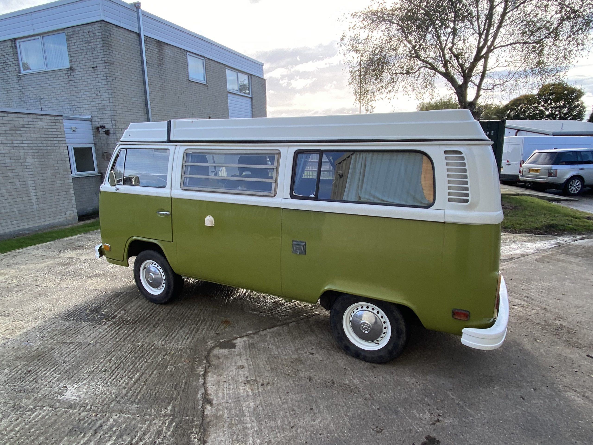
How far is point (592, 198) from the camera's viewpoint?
13.3 meters

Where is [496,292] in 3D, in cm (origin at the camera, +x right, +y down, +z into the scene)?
(167, 59, 287)

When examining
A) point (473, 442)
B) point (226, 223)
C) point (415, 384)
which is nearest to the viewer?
point (473, 442)

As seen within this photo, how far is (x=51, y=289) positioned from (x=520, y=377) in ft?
20.1

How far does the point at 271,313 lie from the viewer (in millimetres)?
4445

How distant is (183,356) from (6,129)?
7.83 metres

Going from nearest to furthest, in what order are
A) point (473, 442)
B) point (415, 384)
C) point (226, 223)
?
point (473, 442)
point (415, 384)
point (226, 223)

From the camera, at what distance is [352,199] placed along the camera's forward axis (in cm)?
324

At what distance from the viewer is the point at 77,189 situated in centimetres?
1052

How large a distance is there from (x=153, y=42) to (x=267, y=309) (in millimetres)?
11408

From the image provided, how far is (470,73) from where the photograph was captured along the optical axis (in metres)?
11.2

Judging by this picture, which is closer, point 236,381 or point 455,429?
point 455,429

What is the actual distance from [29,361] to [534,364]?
16.5 ft

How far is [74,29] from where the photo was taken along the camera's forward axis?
10.4 meters

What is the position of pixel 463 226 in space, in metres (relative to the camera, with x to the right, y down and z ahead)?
(1.36, 0.03, 2.79)

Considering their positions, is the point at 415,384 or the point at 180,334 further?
the point at 180,334

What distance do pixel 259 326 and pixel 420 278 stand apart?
6.68ft

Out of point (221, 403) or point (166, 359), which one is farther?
point (166, 359)

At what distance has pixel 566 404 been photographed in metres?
2.83

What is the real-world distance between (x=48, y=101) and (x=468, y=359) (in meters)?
13.8

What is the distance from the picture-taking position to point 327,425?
265cm

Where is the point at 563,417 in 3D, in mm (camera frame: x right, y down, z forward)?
(2094, 1528, 2693)

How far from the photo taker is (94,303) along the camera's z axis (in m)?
4.71
